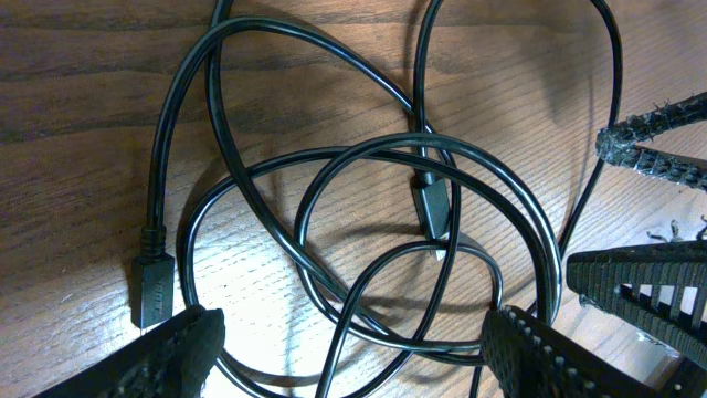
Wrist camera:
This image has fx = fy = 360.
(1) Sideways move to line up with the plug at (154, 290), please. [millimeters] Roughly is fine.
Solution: Left 61 mm.
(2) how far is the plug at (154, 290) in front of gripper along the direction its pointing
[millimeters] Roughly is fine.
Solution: 15 mm.
